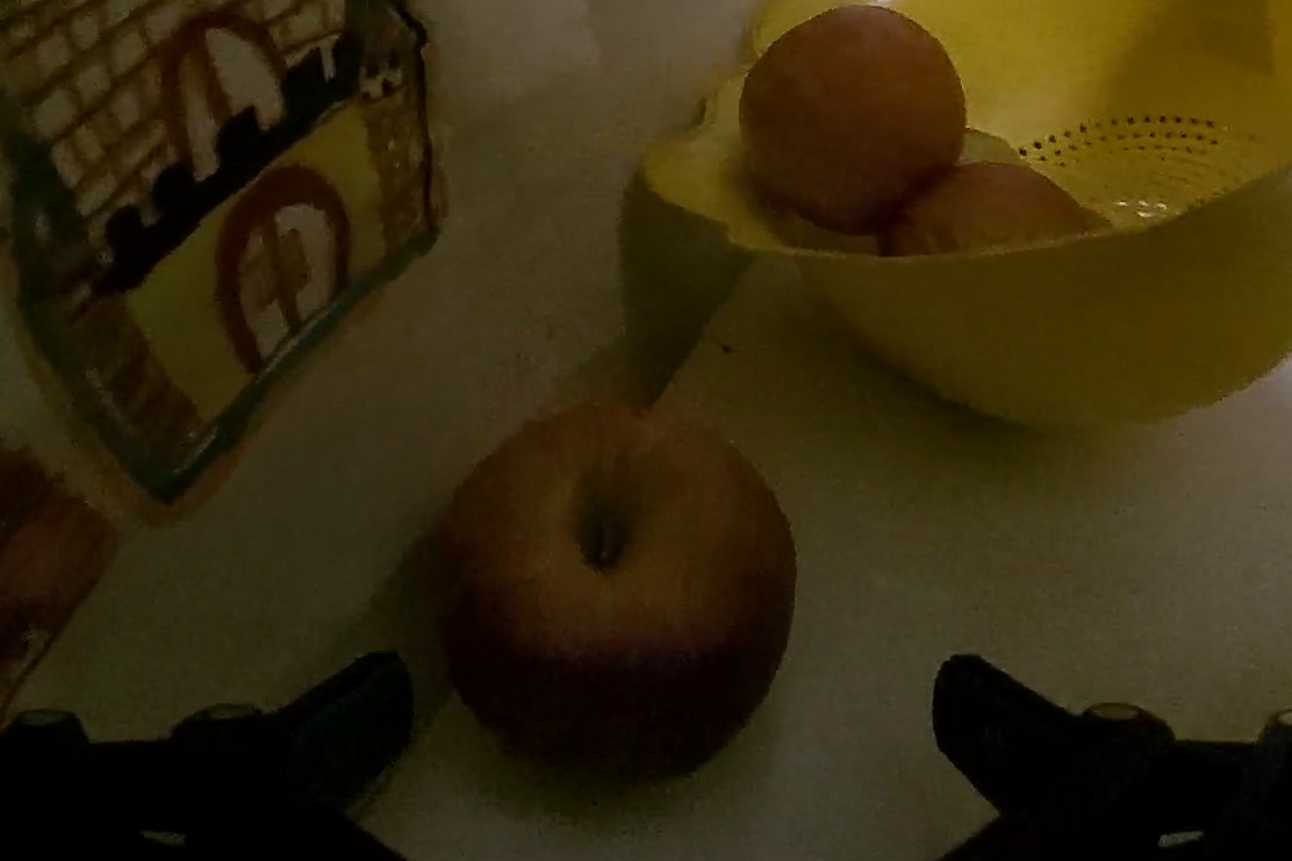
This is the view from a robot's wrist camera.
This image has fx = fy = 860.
Is a gripper opening of 100 mm too small to fit around the round red-brown fruit near (616, 558)? (yes/no)
Answer: no
The yellow wavy-rimmed bowl near (1190, 43) stays put; to reach it, must the round red-brown fruit near (616, 558) move farther from the camera or closer to it?
Answer: farther
From the camera's view, to reach the brown fruit near (984, 206), which way must the yellow wavy-rimmed bowl near (1190, 43) travel horizontally?
Answer: left
To reach the brown fruit near (984, 206), which vertical direction in the picture must the yellow wavy-rimmed bowl near (1190, 43) travel?
Answer: down
From the viewpoint of the camera, is the round red-brown fruit near (616, 558) to the right or left of the yellow wavy-rimmed bowl near (1190, 43)?
Answer: left
If the round red-brown fruit near (616, 558) were slid to the brown fruit near (984, 206), which way would it move in the image, down or up?
Answer: up
